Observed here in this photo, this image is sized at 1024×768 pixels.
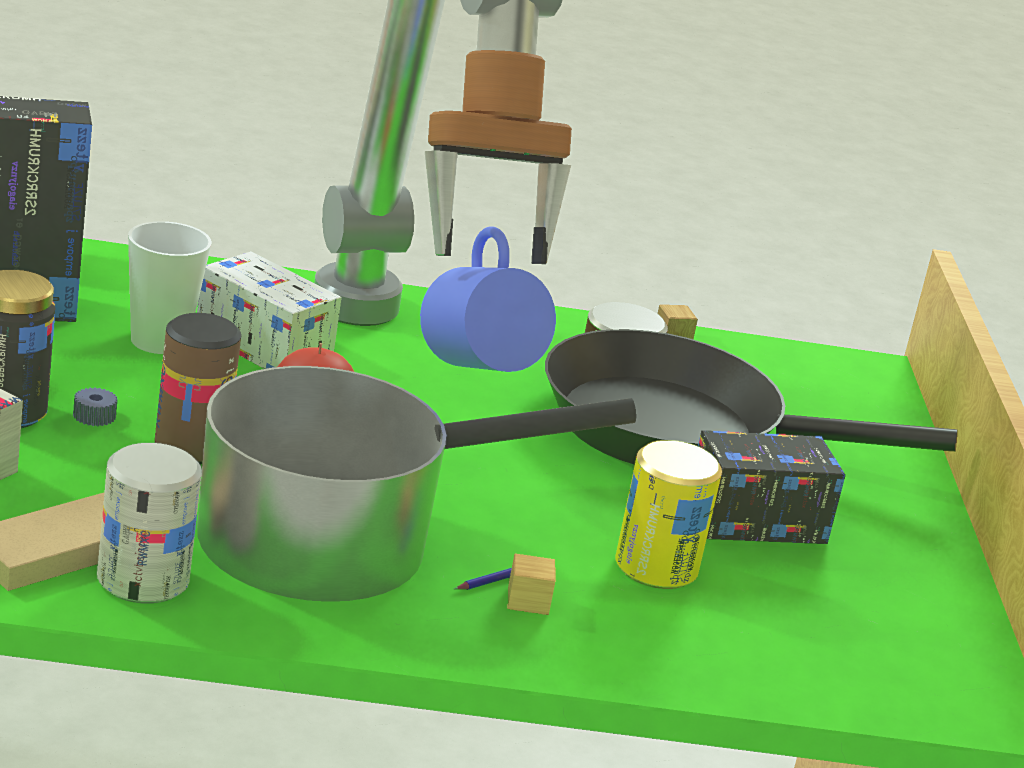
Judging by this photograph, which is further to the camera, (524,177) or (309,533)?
(524,177)

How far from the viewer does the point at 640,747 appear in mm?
2903

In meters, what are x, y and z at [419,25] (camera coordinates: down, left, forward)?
(-0.343, 0.088, 2.125)

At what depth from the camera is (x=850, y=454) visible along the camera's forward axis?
2210 mm

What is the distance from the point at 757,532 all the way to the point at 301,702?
3.361 feet

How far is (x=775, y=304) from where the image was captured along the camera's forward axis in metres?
4.286

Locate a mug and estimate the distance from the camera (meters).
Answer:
(488, 313), 1.936 meters

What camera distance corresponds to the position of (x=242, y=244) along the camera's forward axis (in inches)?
162.67

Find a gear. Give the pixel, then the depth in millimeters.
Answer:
[95,406], 2007 millimeters

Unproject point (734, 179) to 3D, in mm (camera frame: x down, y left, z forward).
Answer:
(-448, -488, 4869)

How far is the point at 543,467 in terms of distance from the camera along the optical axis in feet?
6.832

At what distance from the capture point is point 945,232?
478.7 cm

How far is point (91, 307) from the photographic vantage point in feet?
7.314

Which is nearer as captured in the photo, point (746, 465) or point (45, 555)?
point (45, 555)

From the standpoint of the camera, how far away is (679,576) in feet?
6.280

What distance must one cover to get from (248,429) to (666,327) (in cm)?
57.1

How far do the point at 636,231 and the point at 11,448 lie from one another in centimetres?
271.8

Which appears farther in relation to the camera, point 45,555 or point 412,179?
point 412,179

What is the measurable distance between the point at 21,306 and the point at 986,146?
380.5 centimetres
